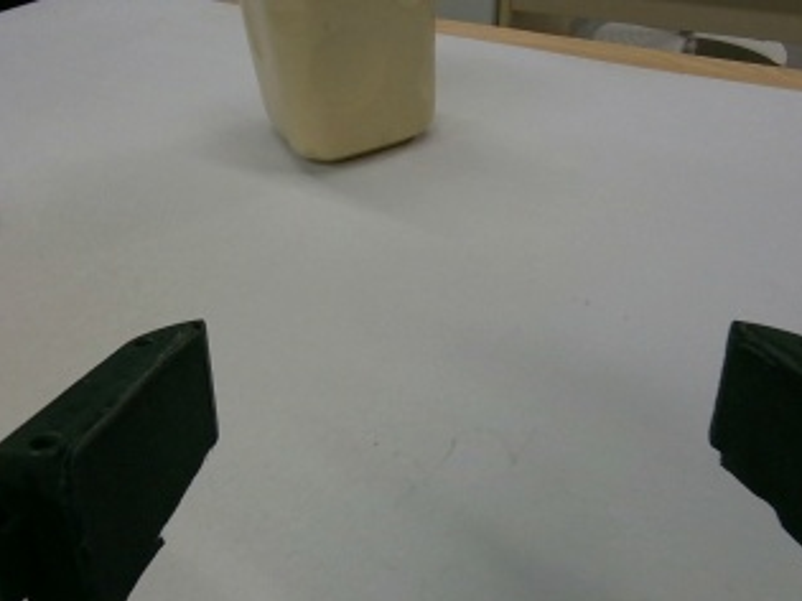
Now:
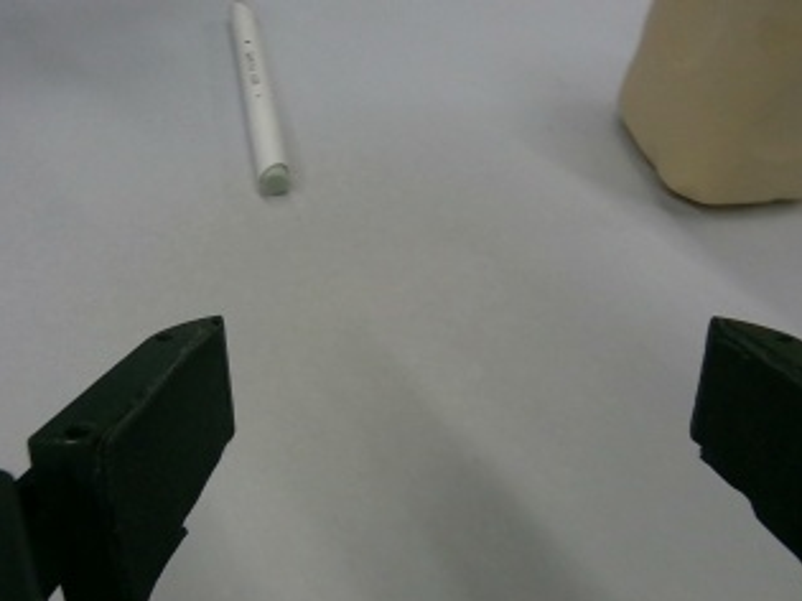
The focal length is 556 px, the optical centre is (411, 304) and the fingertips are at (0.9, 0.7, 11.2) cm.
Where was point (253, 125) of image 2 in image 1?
out of view
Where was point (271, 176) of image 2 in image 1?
out of view
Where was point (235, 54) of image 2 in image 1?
out of view
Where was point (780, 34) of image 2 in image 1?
[283, 16]
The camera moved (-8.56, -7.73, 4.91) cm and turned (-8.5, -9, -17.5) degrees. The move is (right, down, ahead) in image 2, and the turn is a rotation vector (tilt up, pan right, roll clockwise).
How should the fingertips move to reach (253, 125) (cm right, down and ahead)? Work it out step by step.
In image 1: out of view, so can't triangulate
Depth ≈ 24.0 cm
Right of the camera = (x − centre x) × depth / focal length = (253 − 411) × 24.0 / 556 = -6.8 cm
Down from the camera = (y − centre y) × depth / focal length = (125 − 304) × 24.0 / 556 = -7.7 cm
From the fingertips = (right, down, depth) − fingertips = (-6.8, -7.7, 24.0) − (0.9, 0.7, 11.2) = (-7.7, -8.4, 12.8) cm
If I closed now, would that point be between the fingertips? no
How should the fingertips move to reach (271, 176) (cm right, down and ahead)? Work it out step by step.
In image 1: out of view, so can't triangulate
Depth ≈ 21.5 cm
Right of the camera = (x − centre x) × depth / focal length = (271 − 411) × 21.5 / 556 = -5.4 cm
Down from the camera = (y − centre y) × depth / focal length = (176 − 304) × 21.5 / 556 = -4.9 cm
From the fingertips = (right, down, depth) − fingertips = (-5.4, -4.9, 21.5) − (0.9, 0.7, 11.2) = (-6.3, -5.6, 10.3) cm
If I closed now, would that point be between the fingertips? no
